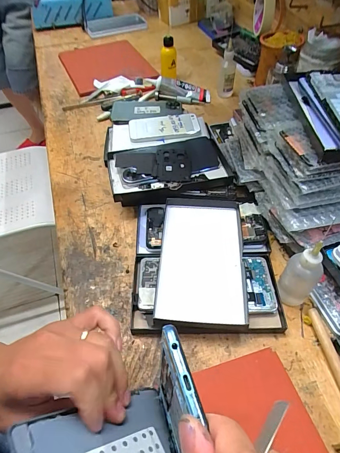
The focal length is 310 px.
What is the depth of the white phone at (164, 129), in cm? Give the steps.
Opposite edges: (129, 132), (199, 123)
Real size parallel to the image plane ≈ 12.5 cm
Size in pixels = √((199 - 129)² + (132 - 123)²) = 71 px
Depth = focal length × real size / size in pixels = 310 × 12.5 / 71 = 54.6 cm
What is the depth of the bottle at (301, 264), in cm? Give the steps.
Opposite edges: (333, 223), (280, 298)
Real size parallel to the image plane ≈ 9.7 cm
Size in pixels = √((333 - 280)² + (298 - 223)²) = 92 px
Depth = focal length × real size / size in pixels = 310 × 9.7 / 92 = 32.7 cm
